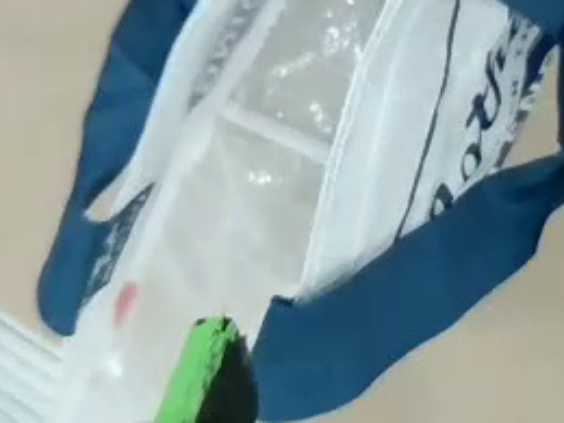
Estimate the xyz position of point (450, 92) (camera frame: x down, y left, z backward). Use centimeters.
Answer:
(-3.3, -4.7, -21.4)

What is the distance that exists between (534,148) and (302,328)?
0.965 ft

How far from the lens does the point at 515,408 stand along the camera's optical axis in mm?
500

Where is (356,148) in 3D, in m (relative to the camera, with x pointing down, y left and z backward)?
(-0.015, -0.018, -0.187)

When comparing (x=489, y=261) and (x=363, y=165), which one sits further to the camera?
(x=489, y=261)

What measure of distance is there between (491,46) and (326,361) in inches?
4.19

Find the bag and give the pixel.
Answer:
(348, 100)

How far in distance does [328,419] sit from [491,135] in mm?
331

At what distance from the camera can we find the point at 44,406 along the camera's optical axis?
79.9 cm

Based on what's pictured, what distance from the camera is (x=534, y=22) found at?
0.816 ft

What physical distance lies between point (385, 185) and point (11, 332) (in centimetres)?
66.3

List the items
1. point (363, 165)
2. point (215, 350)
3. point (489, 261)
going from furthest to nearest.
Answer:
point (489, 261)
point (363, 165)
point (215, 350)

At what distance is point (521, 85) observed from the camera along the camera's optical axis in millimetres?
267

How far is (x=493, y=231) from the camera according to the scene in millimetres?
279

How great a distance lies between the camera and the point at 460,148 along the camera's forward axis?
0.244 metres

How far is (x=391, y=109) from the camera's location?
186 millimetres

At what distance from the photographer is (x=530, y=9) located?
23.5 cm

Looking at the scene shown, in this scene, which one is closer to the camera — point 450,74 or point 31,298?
point 450,74
